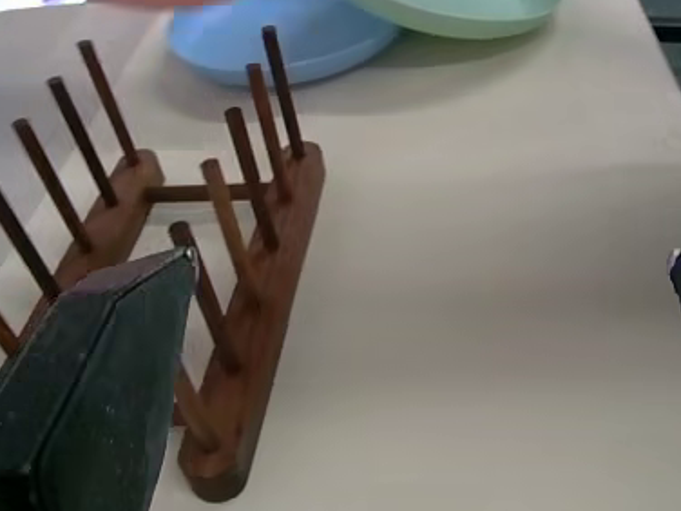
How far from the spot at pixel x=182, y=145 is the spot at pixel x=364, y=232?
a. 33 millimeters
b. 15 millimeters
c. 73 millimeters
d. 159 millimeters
d.
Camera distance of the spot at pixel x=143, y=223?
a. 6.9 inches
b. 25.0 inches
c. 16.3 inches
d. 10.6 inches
c.
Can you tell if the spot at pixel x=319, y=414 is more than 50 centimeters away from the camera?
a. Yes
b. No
b.
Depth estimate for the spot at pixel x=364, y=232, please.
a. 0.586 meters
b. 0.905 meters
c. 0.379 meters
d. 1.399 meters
c.
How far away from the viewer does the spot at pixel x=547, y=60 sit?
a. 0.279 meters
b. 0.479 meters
b.
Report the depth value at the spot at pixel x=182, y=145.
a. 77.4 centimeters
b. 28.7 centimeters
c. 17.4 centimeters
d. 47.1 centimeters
d.
